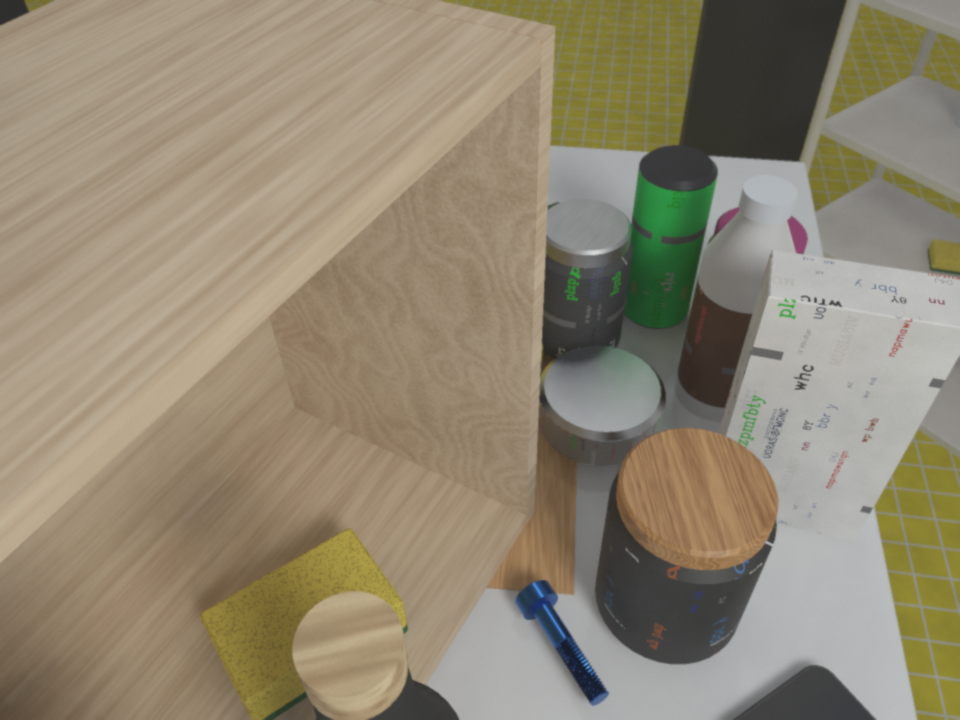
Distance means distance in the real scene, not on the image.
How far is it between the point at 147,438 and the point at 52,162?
0.791 ft

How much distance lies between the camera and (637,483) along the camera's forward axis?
1.315 ft

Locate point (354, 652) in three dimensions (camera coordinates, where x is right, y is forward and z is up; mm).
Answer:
(-34, 222, -79)

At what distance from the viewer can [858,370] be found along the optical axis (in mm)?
410

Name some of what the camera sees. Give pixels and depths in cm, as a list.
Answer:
- can (668, 233): 56.8 cm
- jar (585, 275): 54.6 cm

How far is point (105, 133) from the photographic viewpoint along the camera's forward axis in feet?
0.832

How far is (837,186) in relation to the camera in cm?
208.3

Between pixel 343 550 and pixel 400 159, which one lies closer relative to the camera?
pixel 400 159

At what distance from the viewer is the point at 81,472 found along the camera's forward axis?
6.77 inches

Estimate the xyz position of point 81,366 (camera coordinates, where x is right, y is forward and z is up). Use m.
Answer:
(-0.089, 0.184, -0.001)

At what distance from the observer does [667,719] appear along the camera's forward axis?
17.04 inches

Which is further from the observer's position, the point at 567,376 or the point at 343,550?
the point at 567,376

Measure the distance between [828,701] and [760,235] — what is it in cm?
25.5

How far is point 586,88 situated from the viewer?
2463mm

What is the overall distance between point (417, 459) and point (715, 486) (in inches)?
8.05

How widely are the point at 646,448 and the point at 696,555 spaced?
62 mm

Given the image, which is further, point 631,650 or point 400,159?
point 631,650

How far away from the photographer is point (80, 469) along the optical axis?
0.171m
